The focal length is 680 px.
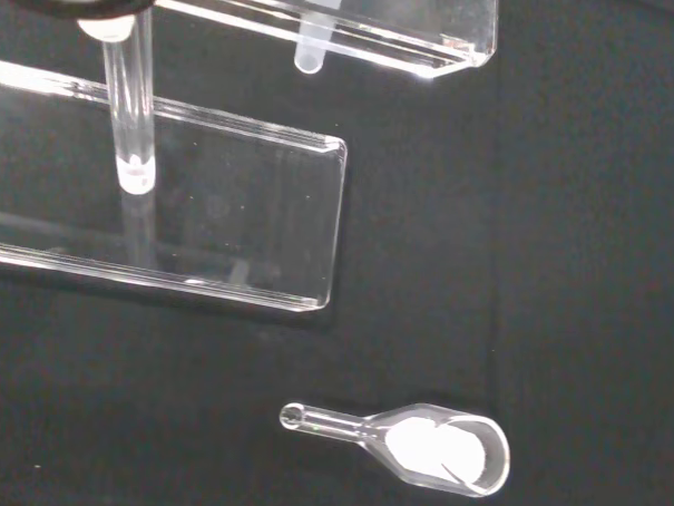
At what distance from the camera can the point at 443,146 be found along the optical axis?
1.255 ft

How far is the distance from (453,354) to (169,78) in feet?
0.67

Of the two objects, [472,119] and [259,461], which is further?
[472,119]

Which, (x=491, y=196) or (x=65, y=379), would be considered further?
(x=491, y=196)

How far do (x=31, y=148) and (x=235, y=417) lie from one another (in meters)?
0.16

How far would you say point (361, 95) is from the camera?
0.38m

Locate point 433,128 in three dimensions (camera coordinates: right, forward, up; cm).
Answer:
(5.5, 38.5, 7.1)

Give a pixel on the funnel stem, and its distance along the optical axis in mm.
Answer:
(312,45), 170 mm

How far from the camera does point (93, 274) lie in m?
0.31

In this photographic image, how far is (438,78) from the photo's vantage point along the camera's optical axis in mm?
399

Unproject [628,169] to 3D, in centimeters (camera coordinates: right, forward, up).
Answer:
(17.5, 40.9, 5.0)

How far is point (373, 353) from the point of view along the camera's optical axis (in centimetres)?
32.9

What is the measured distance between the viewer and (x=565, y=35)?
0.44m

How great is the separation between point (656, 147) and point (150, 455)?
0.34 metres

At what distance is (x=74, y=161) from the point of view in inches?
12.86

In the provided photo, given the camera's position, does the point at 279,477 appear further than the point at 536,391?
No

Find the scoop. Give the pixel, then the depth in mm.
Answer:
(435, 450), 312 mm

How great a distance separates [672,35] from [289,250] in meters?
0.32

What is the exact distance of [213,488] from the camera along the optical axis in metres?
0.29
